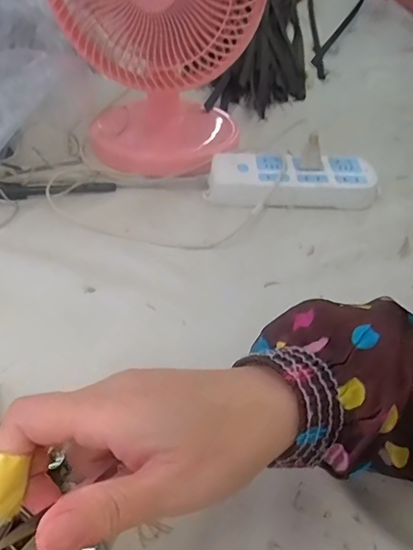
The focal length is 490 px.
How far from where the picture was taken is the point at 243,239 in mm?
481

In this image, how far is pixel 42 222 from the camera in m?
0.495

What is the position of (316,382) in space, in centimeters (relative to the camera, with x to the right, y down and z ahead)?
(4.9, 4.8, 21.6)

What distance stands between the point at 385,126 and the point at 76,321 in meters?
0.525

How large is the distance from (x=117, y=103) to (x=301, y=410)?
1.792ft

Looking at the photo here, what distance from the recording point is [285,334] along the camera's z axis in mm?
270

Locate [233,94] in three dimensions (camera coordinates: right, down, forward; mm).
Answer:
(43, -285, 787)

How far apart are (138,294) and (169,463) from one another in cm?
25.4

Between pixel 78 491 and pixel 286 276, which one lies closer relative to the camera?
pixel 78 491

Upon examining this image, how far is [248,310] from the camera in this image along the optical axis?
0.422 m

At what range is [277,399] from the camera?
209 mm

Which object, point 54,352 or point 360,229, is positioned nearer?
point 54,352

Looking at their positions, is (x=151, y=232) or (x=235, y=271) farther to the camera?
(x=151, y=232)

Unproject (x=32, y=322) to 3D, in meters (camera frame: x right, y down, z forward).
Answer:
(-0.142, 0.038, 0.395)

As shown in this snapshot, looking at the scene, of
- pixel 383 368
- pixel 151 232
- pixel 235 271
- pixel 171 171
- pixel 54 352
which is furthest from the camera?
pixel 171 171

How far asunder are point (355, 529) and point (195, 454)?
0.150m

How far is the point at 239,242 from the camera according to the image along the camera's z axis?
0.480 m

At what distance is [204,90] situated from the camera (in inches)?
31.83

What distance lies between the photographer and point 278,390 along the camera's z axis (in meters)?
0.211

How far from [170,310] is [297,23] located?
3.389ft

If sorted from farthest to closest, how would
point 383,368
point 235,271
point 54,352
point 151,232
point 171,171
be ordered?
point 171,171 > point 151,232 > point 235,271 > point 54,352 > point 383,368

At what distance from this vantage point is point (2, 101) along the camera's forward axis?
19.68 inches

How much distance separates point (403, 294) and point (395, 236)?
0.218 ft
